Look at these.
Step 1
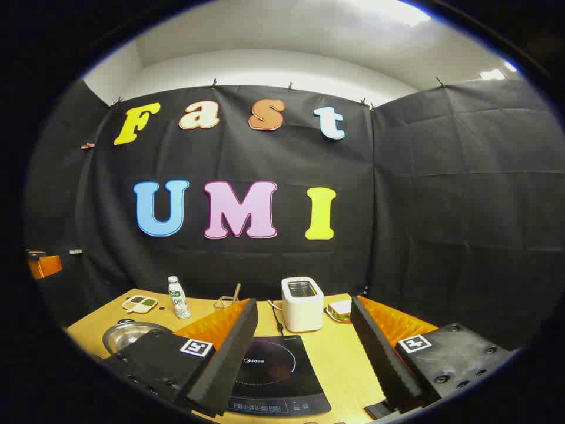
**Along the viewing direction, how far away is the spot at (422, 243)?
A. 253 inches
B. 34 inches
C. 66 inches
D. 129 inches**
B. 34 inches

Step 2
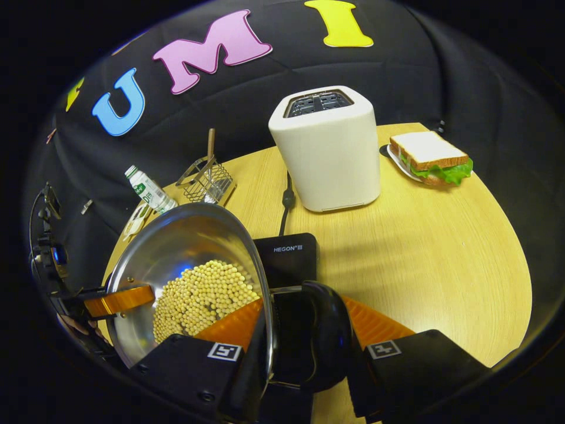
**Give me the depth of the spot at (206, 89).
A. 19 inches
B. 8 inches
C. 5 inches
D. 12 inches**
A. 19 inches

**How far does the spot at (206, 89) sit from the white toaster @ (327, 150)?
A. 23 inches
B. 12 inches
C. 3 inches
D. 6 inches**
A. 23 inches

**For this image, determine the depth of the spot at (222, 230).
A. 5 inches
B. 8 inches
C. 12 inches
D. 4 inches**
B. 8 inches

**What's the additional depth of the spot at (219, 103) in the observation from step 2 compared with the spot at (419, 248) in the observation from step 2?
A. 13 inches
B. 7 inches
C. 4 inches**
A. 13 inches

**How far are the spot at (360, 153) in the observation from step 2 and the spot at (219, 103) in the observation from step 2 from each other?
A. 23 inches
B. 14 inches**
A. 23 inches

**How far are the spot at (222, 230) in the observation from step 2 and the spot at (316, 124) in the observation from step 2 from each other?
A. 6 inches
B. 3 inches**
A. 6 inches

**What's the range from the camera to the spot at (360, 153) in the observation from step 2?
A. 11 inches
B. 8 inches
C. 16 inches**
B. 8 inches

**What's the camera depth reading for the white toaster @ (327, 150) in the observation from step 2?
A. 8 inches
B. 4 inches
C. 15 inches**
A. 8 inches

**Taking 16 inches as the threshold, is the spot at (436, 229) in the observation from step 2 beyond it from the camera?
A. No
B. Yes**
A. No

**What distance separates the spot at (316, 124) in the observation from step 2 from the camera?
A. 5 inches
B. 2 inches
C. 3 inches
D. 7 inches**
D. 7 inches

